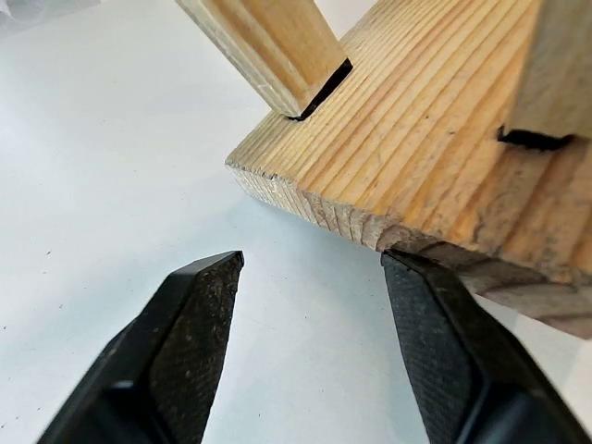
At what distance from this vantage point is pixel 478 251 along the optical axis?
67mm

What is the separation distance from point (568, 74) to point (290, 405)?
0.12 m

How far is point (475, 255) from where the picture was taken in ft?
0.23

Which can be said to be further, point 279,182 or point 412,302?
point 279,182

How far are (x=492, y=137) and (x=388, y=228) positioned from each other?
38mm

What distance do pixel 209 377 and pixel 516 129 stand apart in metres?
0.10

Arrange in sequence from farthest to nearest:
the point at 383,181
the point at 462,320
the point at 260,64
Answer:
the point at 260,64, the point at 383,181, the point at 462,320

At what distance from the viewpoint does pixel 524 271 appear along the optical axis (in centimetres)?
6.4

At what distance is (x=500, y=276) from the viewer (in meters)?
0.07

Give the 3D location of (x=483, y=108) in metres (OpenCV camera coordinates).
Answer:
(0.057, -0.042, 0.090)

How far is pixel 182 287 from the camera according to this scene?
6.6cm

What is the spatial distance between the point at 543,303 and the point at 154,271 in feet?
0.51

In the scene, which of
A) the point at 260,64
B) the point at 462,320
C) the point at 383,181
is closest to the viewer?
the point at 462,320

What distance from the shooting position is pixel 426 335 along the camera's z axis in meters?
0.07

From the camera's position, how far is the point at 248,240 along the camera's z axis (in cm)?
14.9

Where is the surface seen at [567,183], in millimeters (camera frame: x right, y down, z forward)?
(62, -13, 65)

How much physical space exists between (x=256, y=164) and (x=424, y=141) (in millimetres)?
77

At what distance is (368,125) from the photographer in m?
0.11

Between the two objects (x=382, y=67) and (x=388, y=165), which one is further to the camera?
(x=382, y=67)

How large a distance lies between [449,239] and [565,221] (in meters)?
0.02

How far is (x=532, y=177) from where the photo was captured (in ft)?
0.23

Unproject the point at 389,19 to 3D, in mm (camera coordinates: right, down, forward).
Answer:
(50, -126, 161)

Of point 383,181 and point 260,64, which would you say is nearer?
point 383,181
